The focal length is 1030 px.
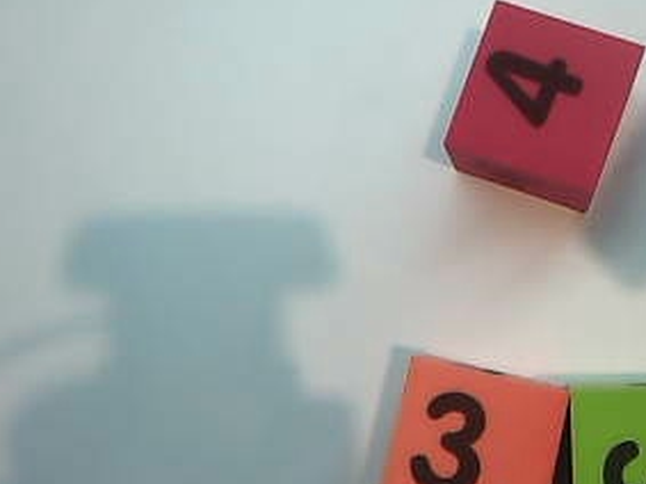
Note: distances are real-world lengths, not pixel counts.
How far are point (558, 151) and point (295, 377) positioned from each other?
128mm

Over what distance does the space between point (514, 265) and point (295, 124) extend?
3.81 inches

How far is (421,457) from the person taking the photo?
12.47 inches

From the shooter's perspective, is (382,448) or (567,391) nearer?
(567,391)

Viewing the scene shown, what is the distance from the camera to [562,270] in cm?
36.3

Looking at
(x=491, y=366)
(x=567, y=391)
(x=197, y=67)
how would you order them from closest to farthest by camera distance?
(x=567, y=391), (x=491, y=366), (x=197, y=67)

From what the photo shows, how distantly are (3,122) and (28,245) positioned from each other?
4.8cm

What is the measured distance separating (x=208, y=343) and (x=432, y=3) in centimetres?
15.0

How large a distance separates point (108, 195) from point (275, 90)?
0.239 ft

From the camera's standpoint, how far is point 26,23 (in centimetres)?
41.1

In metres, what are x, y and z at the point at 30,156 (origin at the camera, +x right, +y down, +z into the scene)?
(-0.108, -0.032, 0.406)

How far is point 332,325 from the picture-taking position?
0.377 meters

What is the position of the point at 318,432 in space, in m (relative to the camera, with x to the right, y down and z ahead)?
(-0.001, 0.068, 0.374)

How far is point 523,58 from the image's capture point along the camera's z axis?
32.2 centimetres

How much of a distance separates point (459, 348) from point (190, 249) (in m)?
0.105

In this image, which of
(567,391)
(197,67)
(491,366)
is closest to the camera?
(567,391)

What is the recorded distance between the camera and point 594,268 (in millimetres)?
361

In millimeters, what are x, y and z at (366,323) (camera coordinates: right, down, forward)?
(16, 29, 375)

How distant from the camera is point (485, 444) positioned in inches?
12.34

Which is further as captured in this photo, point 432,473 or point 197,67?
point 197,67

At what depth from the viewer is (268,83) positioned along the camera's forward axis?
15.38 inches

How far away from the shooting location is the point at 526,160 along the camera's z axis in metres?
0.319
